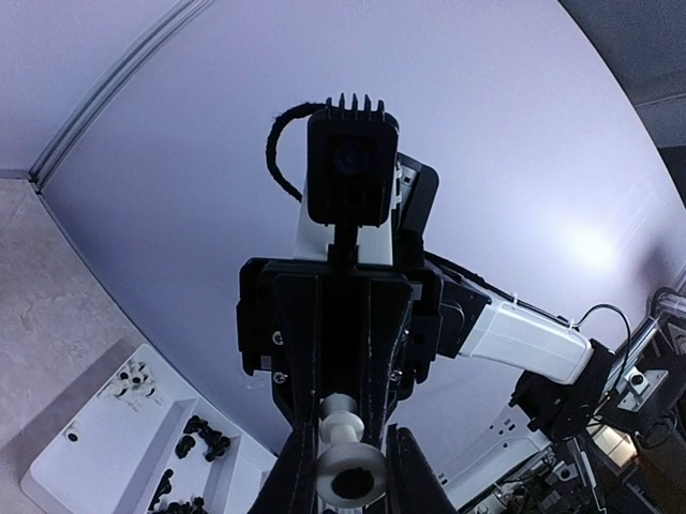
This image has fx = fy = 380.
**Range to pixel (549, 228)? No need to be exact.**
approximately 23 inches

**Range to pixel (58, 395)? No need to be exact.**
approximately 11 inches

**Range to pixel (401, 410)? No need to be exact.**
approximately 25 inches

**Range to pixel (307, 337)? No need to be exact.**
approximately 5 inches

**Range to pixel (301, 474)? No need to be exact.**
approximately 3 inches

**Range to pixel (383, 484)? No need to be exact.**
approximately 3 inches

